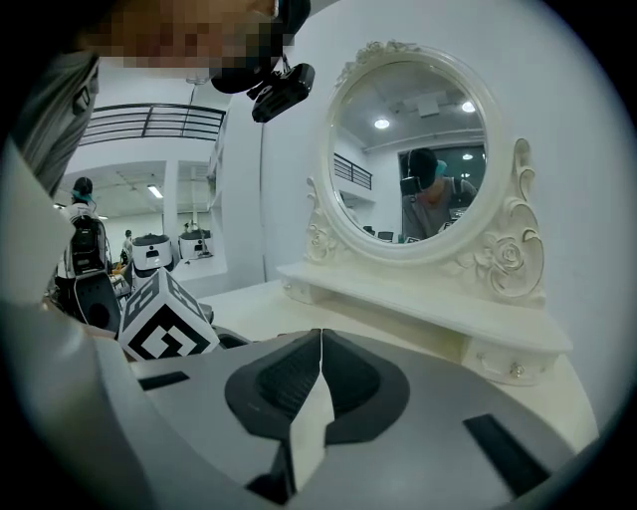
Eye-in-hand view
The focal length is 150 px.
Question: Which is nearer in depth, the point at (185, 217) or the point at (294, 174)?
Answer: point at (294, 174)

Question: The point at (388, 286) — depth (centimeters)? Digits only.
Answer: 35.0

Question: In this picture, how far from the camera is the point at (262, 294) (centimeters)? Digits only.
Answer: 51.6

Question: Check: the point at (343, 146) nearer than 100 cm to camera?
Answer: yes

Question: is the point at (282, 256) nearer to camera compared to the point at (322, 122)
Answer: no

